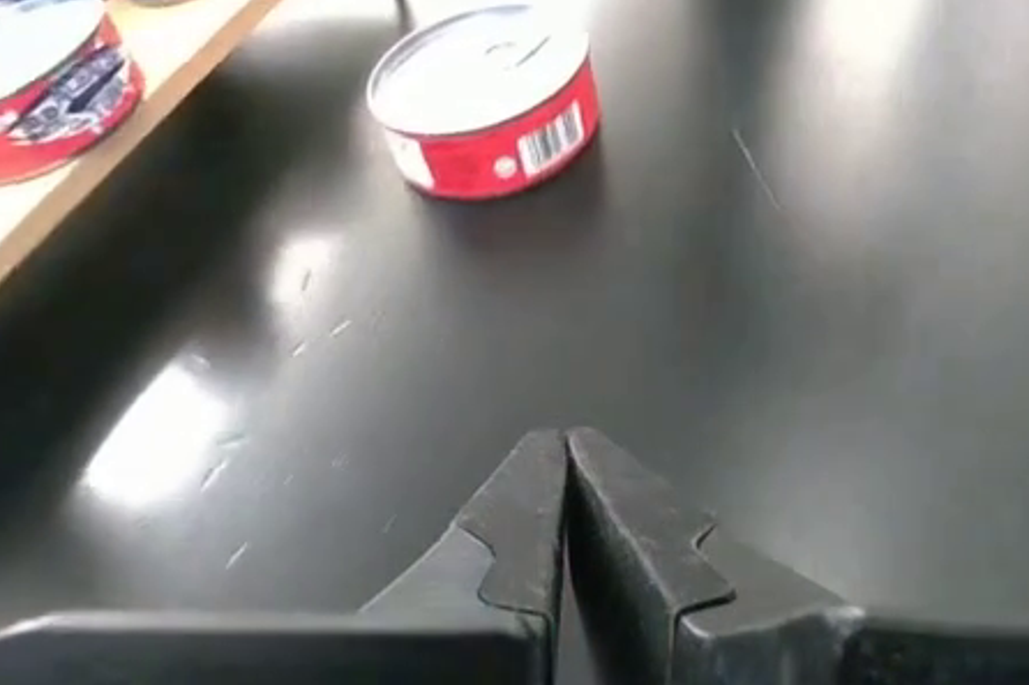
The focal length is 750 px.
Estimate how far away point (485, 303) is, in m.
0.245
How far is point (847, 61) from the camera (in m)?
0.279
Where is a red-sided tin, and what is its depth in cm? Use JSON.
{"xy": [481, 100], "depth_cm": 26.3}
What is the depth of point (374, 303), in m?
0.258
